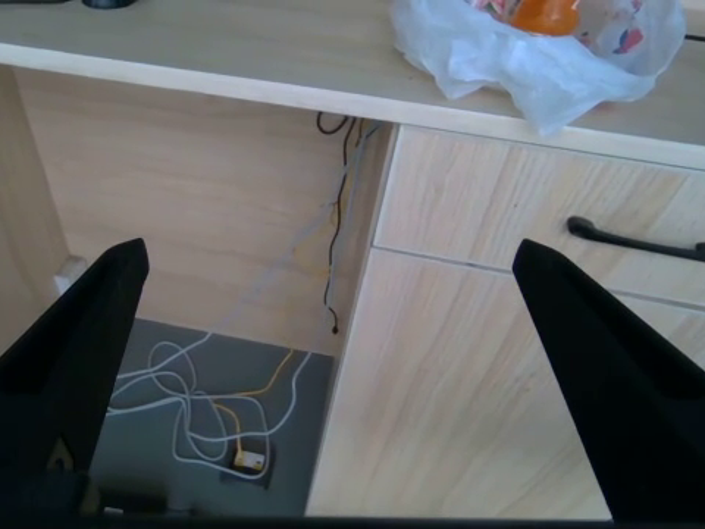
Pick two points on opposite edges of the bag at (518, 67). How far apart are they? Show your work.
Physical span ≈ 20.4 cm
Edges: (419, 67), (666, 67)
Span in pixels = 666 - 419 = 247 px
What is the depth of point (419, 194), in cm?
45.0
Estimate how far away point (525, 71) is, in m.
0.36
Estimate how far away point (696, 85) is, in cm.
48.0
